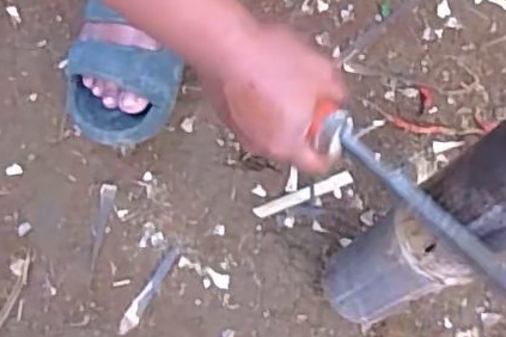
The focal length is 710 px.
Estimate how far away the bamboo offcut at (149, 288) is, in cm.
71.1
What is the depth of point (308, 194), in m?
0.745
